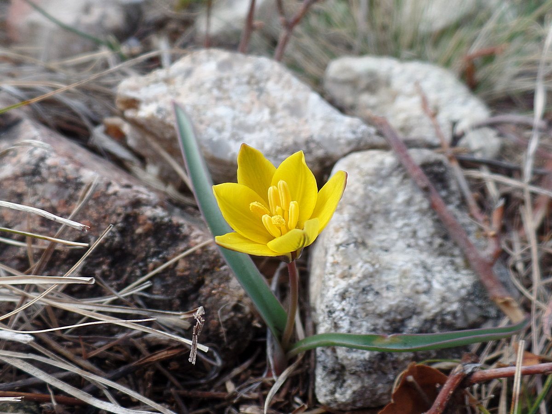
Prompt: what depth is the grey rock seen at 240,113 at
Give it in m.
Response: Approx. 0.190 m.

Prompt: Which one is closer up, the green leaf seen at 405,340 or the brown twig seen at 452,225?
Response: The green leaf.

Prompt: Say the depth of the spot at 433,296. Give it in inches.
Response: Approx. 6.1 in.

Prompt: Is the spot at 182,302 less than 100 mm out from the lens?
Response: No.

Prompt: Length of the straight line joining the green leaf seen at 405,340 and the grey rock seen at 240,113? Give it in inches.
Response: Approx. 4.2 in.

